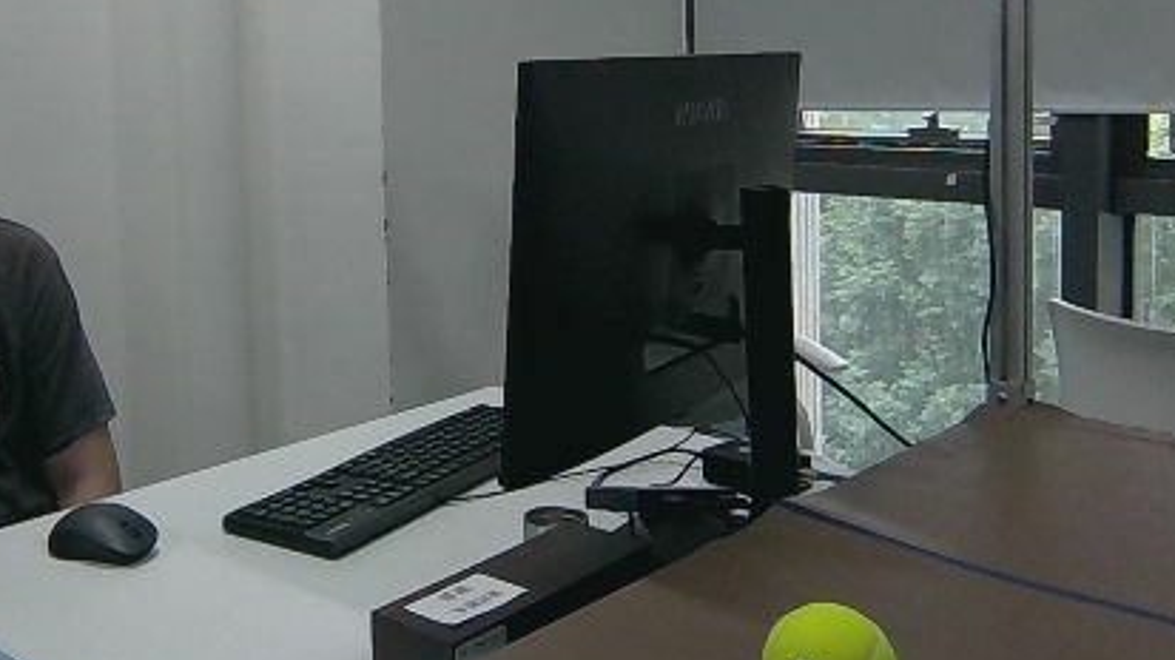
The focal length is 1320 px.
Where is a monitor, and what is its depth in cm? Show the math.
Pixel: (647, 155)
Endpoints: (648, 427), (651, 57)
Span in pixels = sqrt((651 - 648)^2 + (427 - 57)^2) = 370 px
Physical span ≈ 31.6 cm
Depth = focal length * physical span / span in pixels = 1320 * 31.6 / 370 = 112.7 cm
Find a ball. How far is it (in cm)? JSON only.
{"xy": [829, 658], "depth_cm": 66.1}
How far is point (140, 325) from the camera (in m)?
2.59
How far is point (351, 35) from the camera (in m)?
2.33
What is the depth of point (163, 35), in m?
2.50
